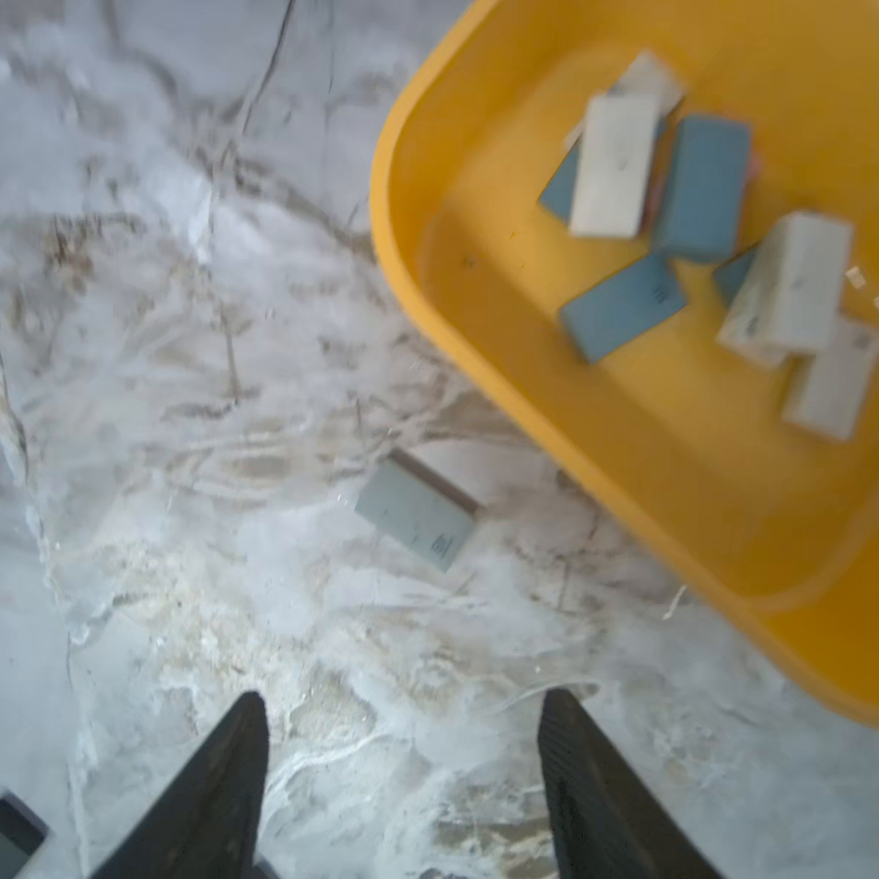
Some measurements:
Input: does the gripper need to shift right to line up with the yellow box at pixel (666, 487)
Return JSON.
Output: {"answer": true}
Input: Sideways, where's the grey eraser compared to the fingertips? Give it in inches. Return JSON. Positive means right.
Output: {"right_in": 0.1}
Input: please estimate depth for the yellow box
Give it in inches. Return JSON.
Output: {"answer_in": 8.0}
Input: Would a 2 inches advance of the TCP along its approach vector fall short of the grey eraser? Return JSON.
Output: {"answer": true}
